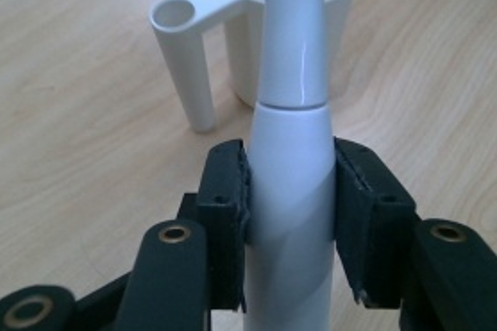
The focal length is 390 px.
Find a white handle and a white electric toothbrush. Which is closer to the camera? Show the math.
White handle: pixel (208, 2), depth: about 17.9 cm
White electric toothbrush: pixel (290, 235), depth: about 9.4 cm
Depths: 9.4 < 17.9
Closer: white electric toothbrush
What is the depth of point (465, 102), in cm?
26.7
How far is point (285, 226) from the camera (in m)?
0.094
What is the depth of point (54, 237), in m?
0.228
